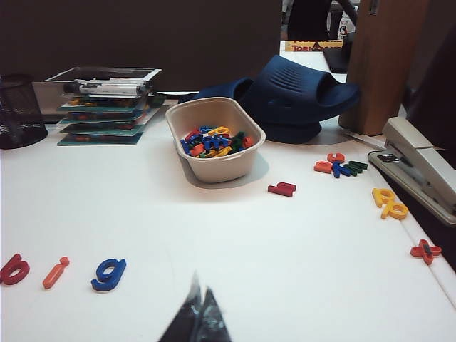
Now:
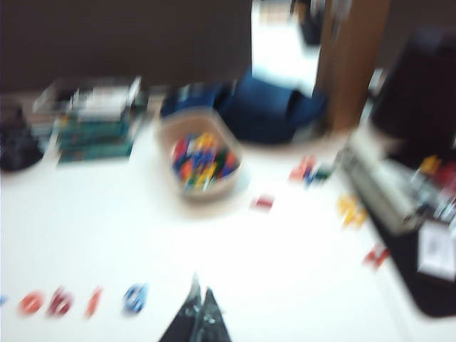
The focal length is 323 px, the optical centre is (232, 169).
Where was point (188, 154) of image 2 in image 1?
[202, 138]
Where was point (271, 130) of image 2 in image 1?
[294, 119]
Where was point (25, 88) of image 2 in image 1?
[42, 80]
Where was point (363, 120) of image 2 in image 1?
hidden
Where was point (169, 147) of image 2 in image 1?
[180, 133]
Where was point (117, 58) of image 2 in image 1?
[139, 54]
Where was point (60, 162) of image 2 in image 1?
[62, 142]
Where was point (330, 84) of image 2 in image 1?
[361, 76]
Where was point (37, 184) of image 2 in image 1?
[31, 158]
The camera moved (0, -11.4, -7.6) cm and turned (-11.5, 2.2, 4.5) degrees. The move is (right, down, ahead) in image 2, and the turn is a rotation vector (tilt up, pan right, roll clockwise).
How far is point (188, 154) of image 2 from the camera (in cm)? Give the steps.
Match in image 1: (202, 138)
Lens distortion: small
Corrected for the turn = (202, 138) rotated by (11.5, -2.2, -4.5) degrees = (183, 73)
Disparity in y = 73 - 154 = -81 px
Pixels from centre = 73 - 169 = -96 px
Depth = (focal length * move down - pixels from centre * move ahead) / disparity = (323 * (-11.4) - (-96) * (-7.6)) / (-81) = (-3682.2 - 729.6) / (-81) = -4411.8 / (-81) = 54.5 cm
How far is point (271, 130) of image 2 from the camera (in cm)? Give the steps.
Match in image 1: (294, 119)
Lens distortion: small
Corrected for the turn = (294, 119) rotated by (11.5, -2.2, -4.5) degrees = (277, 46)
Disparity in y = 46 - 130 = -84 px
Pixels from centre = 46 - 169 = -123 px
Depth = (focal length * move down - pixels from centre * move ahead) / disparity = (323 * (-11.4) - (-123) * (-7.6)) / (-84) = (-3682.2 - 934.8) / (-84) = -4617 / (-84) = 55.0 cm
